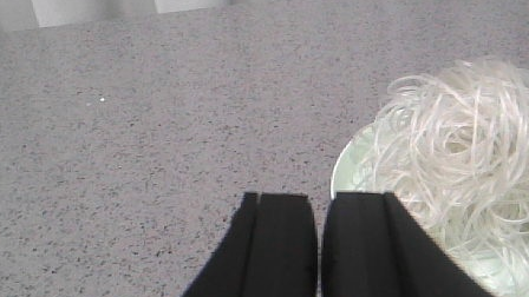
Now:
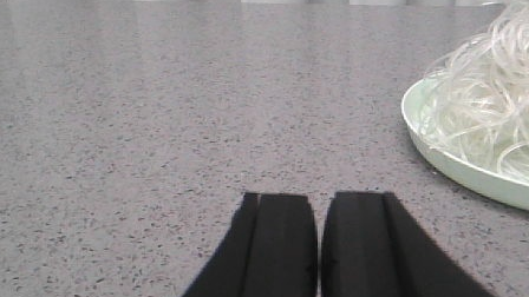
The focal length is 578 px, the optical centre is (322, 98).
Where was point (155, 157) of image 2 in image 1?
[85, 292]
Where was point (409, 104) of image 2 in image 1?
[338, 178]
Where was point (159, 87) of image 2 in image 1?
[80, 173]
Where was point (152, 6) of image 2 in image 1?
[61, 31]
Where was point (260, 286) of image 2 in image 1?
on the gripper
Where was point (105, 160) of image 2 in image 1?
out of view
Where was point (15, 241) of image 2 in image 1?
out of view
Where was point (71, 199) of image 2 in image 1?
out of view
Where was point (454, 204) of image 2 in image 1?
out of view
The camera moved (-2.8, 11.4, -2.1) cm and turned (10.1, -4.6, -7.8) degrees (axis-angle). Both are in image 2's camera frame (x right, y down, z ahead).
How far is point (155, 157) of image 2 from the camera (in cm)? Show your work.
Same point in image 1: (85, 292)
Lens distortion: small
Without the rotation = (85, 292) rotated by (-10.1, 4.6, 7.8) degrees = (91, 371)
Disparity in y = 371 - 157 = 214 px
Pixels from centre = 371 - 98 = 273 px
Depth = (focal length × move down - pixels from centre × move ahead) / disparity = (578 × 11.4 - 273 × (-2.1)) / 214 = (6589.2 - (-573.3)) / 214 = 7162.5 / 214 = 33.5 cm
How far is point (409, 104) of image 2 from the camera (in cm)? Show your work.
Same point in image 1: (338, 178)
Lens distortion: small
Without the rotation = (338, 178) rotated by (-10.1, 4.6, 7.8) degrees = (368, 291)
Disparity in y = 291 - 104 = 187 px
Pixels from centre = 291 - 98 = 193 px
Depth = (focal length × move down - pixels from centre × move ahead) / disparity = (578 × 11.4 - 193 × (-2.1)) / 187 = (6589.2 - (-405.3)) / 187 = 6994.5 / 187 = 37.4 cm
